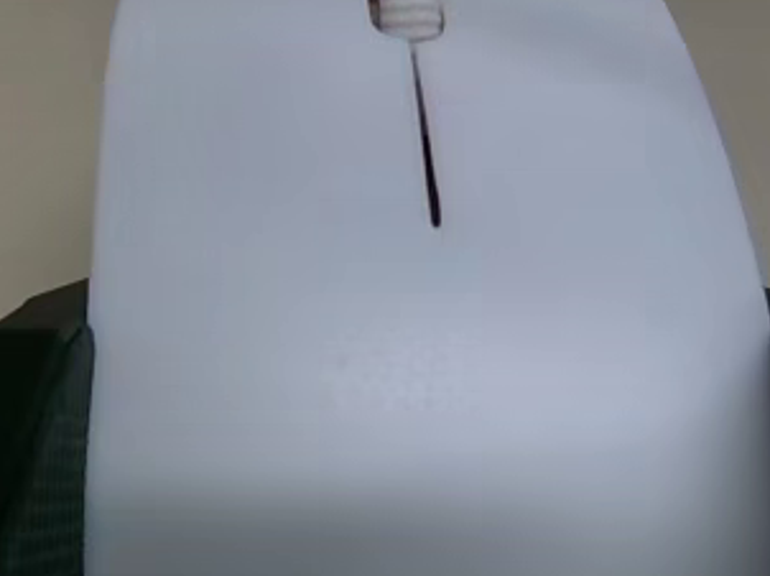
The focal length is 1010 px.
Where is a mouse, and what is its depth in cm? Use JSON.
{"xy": [447, 551], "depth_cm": 6.9}
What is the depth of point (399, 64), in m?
0.090
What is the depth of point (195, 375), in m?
0.075
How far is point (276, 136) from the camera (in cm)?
8.6
